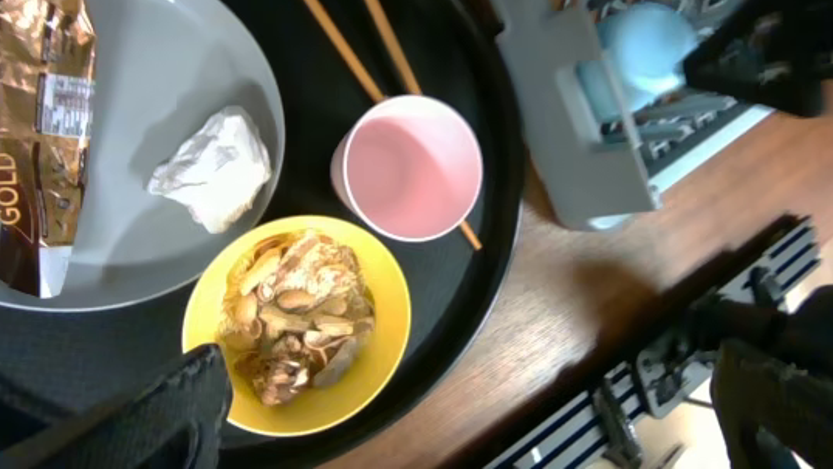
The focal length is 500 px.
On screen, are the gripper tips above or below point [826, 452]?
above
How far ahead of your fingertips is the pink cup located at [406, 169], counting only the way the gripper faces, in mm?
206 millimetres
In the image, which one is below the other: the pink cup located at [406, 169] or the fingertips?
the fingertips
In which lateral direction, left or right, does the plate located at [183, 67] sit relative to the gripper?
left
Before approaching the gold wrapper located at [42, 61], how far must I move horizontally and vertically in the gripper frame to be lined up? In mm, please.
left 205 millimetres, up 24 millimetres
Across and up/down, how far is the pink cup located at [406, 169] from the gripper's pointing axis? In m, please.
left 0.041 metres, down 0.048 metres
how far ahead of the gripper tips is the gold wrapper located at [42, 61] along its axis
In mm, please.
168 millimetres
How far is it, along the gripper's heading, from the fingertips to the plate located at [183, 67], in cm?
21.7 centimetres
